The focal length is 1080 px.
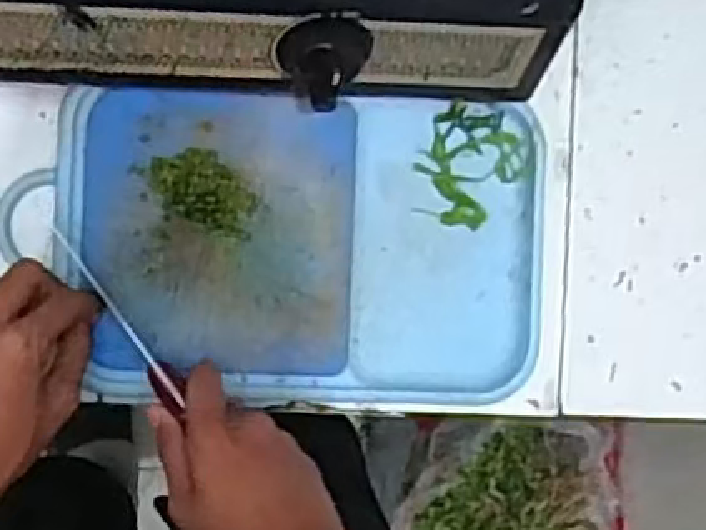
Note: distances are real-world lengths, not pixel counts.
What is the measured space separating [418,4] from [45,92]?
0.761 ft

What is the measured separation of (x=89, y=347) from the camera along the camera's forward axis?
61.1cm

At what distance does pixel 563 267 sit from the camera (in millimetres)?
725

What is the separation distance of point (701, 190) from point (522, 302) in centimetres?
15.2

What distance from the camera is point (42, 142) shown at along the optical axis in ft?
2.14

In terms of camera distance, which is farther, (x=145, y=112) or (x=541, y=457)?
(x=541, y=457)

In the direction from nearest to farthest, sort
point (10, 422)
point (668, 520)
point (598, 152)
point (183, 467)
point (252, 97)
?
point (10, 422)
point (183, 467)
point (252, 97)
point (598, 152)
point (668, 520)

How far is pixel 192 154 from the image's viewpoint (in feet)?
2.12

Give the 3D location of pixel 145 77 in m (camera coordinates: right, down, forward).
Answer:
(-0.124, -0.112, 0.638)

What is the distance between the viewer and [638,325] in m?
0.74

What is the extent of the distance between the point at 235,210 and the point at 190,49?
0.332 ft

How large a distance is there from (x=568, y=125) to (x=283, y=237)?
210mm

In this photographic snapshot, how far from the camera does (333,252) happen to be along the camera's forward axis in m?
0.67

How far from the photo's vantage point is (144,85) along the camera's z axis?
64.3 centimetres

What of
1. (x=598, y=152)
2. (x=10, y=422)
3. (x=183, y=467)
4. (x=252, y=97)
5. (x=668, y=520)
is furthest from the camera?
(x=668, y=520)

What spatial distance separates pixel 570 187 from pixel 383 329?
0.526 ft

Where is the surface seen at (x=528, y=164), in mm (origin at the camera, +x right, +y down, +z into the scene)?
(112, -65, 709)

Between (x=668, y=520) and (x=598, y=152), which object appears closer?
(x=598, y=152)

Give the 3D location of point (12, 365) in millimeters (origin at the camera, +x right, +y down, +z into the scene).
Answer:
(-172, 51, 532)

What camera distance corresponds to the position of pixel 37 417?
1.809 ft

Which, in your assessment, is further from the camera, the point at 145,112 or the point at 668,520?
the point at 668,520

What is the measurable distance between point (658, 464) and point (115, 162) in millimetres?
757

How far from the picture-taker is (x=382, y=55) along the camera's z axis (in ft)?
2.05
